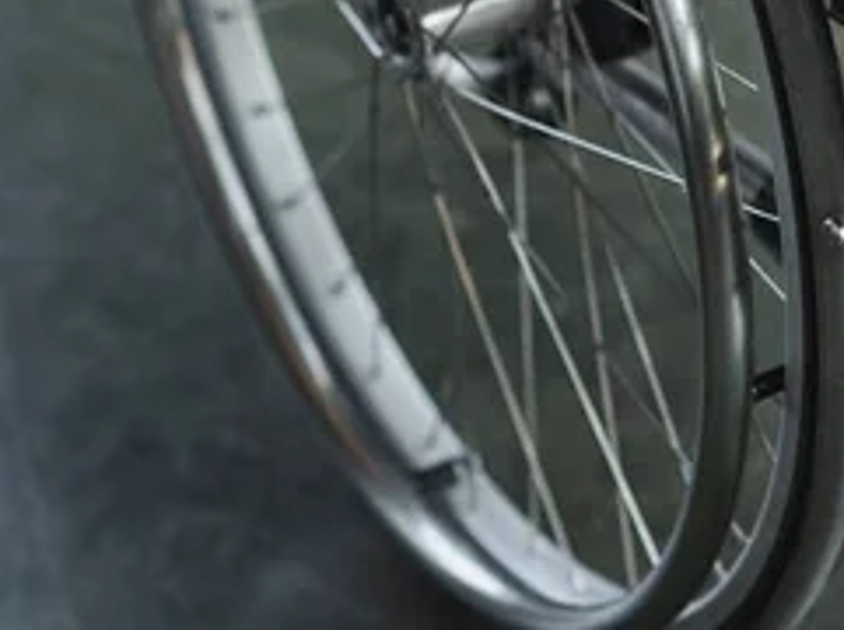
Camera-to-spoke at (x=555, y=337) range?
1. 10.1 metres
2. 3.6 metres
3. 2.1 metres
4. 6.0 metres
3.

